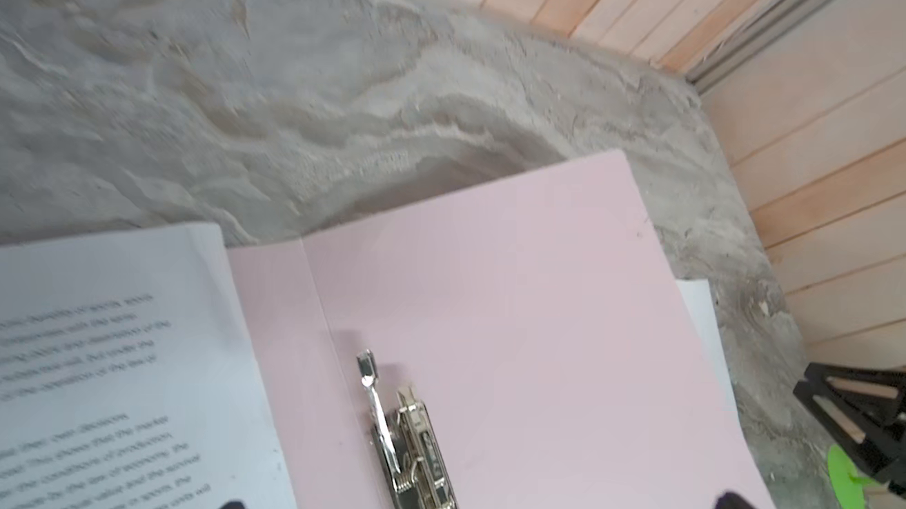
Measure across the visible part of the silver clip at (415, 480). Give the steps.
Physical size: about 3.0 cm
Endpoints: (389, 490), (445, 471)
Apparent size = sqrt((445 - 389)^2 + (490 - 471)^2) = 59 px
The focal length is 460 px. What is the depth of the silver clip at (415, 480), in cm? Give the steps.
Depth = focal length * physical size / apparent size = 460 * 3.0 / 59 = 23.4 cm
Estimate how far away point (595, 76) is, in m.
0.529
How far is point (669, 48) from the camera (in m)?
0.650
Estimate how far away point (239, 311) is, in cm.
23.5
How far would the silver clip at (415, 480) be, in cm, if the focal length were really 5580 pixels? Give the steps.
Depth = focal length * physical size / apparent size = 5580 * 3.0 / 59 = 283.7 cm
